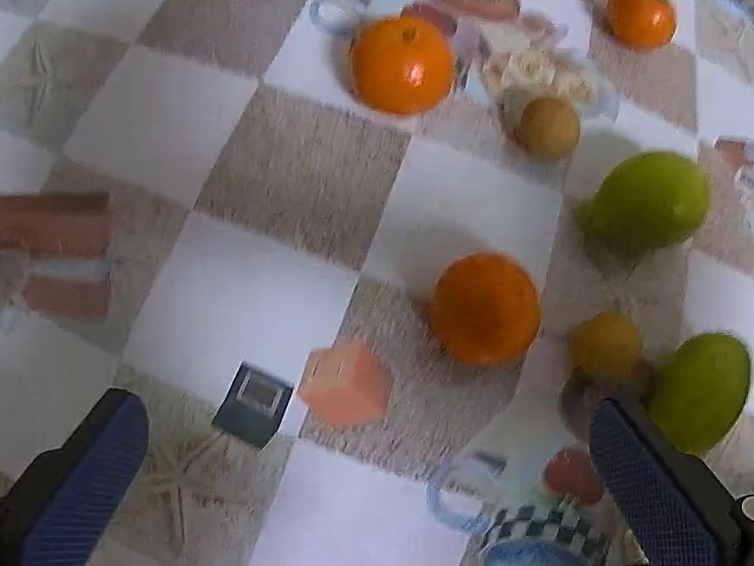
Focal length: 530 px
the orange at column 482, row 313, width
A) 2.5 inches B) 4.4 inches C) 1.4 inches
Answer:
C
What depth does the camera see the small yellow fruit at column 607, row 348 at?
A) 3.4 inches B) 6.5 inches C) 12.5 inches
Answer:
B
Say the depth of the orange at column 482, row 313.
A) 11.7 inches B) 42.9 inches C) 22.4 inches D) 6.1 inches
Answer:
D
